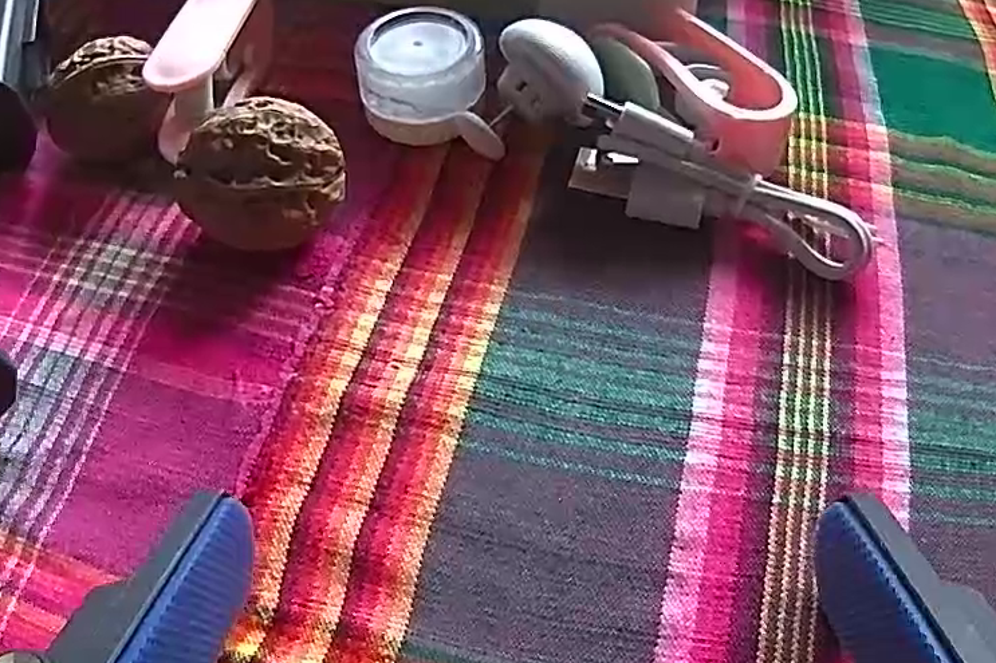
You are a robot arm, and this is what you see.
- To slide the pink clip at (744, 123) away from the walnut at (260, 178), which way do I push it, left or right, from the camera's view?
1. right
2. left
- 1. right
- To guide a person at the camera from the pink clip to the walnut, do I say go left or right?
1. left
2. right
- 1. left
